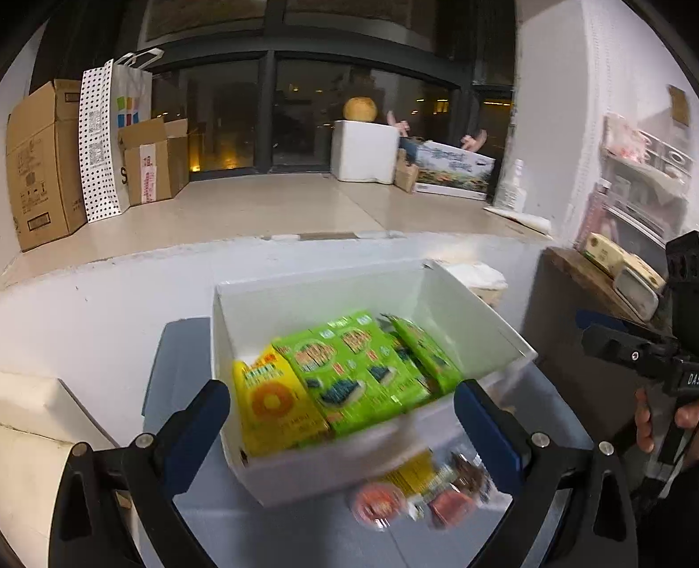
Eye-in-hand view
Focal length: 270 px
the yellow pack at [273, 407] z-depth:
25.4 cm.
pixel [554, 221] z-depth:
59.3 cm.
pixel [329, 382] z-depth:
26.8 cm.
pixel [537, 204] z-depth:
64.0 cm.
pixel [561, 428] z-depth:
25.8 cm.
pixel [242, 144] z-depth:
74.7 cm.
